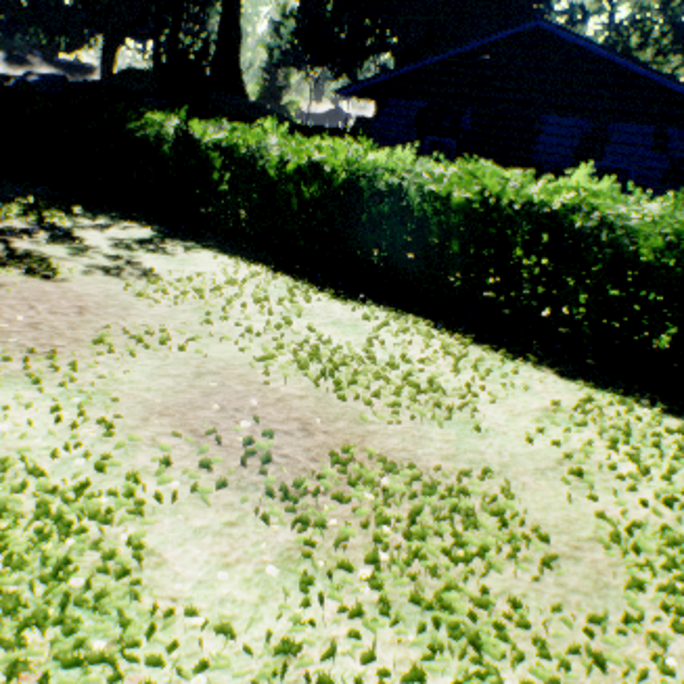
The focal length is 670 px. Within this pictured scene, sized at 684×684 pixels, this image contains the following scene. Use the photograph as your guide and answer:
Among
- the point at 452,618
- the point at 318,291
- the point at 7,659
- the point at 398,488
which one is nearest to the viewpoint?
the point at 7,659

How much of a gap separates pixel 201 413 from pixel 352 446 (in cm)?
147

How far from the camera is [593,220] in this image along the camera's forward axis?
9322 mm

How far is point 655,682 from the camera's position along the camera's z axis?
3.75 m

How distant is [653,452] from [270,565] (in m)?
4.51

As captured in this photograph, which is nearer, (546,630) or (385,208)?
(546,630)

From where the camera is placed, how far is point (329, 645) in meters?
3.72

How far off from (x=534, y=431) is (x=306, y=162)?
8.07 metres

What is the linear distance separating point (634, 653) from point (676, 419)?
15.0 feet

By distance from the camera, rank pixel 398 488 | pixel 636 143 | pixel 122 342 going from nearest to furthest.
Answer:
pixel 398 488 < pixel 122 342 < pixel 636 143

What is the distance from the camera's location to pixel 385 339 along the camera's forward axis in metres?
9.09

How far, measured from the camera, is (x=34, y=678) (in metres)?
3.31

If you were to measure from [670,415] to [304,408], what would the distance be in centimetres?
449

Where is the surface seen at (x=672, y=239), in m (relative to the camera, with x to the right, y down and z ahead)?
(4.24, -1.32, 8.65)

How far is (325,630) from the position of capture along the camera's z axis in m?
3.82

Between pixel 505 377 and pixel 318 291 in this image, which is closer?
pixel 505 377

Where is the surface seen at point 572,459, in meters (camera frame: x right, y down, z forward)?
(2.17, 1.10, 6.41)

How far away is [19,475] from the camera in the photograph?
196 inches

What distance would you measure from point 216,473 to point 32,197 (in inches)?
496

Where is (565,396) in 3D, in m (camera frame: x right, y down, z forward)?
(2.66, 0.64, 8.04)

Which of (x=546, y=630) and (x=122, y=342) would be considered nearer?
(x=546, y=630)

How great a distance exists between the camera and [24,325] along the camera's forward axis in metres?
7.95

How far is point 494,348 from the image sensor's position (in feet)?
30.5
